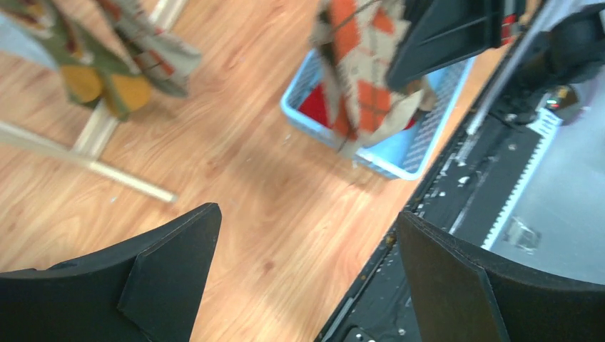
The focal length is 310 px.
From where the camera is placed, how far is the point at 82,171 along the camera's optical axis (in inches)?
17.65

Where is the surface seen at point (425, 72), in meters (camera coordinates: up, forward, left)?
(0.078, 0.235, -0.090)

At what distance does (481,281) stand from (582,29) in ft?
1.669

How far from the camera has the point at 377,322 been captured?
0.450 m

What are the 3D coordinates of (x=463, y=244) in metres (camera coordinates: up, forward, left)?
(-0.023, 0.099, -0.050)

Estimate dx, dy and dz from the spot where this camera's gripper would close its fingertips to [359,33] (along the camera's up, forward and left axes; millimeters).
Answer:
(116, 62, -36)

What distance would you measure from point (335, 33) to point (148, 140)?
369mm

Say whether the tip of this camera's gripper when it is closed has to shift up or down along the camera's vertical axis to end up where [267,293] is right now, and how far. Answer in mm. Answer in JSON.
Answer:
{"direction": "down", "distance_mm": 155}

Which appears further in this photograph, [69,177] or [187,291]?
[69,177]

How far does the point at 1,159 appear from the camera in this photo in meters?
0.440

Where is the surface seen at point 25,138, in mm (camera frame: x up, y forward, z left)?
(52, 446, 414)

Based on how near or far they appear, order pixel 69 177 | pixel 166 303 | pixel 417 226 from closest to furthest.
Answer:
pixel 166 303, pixel 417 226, pixel 69 177

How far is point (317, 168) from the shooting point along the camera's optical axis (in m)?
0.482

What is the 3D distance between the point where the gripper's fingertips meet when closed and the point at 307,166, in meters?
0.333

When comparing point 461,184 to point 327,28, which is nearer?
point 327,28

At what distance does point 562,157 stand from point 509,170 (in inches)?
4.21

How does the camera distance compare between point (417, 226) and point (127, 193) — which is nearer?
point (417, 226)

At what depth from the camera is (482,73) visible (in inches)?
21.24

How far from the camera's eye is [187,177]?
1.513 feet

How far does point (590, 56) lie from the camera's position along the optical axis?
15.74 inches

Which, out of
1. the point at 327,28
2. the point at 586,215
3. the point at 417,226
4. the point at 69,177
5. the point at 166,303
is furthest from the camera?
the point at 586,215

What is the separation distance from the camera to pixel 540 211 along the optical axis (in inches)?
19.75

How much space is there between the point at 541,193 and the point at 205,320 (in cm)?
56.7

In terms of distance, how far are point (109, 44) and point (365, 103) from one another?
18.36 inches

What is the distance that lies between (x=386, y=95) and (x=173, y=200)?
1.116 ft

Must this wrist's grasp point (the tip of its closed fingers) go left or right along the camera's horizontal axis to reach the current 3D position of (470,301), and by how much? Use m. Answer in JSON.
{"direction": "right", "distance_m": 0.043}

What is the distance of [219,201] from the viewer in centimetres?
46.0
